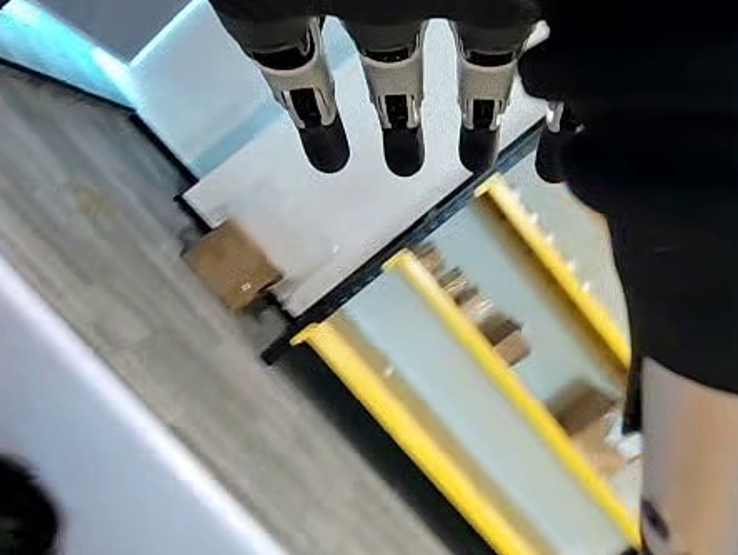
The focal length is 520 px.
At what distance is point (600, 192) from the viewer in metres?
0.06

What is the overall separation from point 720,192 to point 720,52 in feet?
0.04

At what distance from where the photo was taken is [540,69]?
64 millimetres

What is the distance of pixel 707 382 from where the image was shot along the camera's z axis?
0.202 feet

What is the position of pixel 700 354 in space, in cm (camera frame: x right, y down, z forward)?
(4.2, 1.0, 6.2)

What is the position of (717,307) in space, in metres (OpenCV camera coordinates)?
(0.041, 0.004, 0.058)

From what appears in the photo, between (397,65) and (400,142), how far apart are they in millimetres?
45

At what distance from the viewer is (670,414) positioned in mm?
72

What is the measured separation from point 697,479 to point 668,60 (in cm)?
5.8

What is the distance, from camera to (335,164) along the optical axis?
0.644ft

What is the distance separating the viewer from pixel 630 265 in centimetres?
6.8

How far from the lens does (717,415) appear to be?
62 mm

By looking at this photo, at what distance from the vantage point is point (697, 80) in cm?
4.9

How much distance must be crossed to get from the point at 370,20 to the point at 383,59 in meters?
0.06

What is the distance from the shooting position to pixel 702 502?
7.2 centimetres

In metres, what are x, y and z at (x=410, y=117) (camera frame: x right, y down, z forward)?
(0.015, -0.055, 0.180)
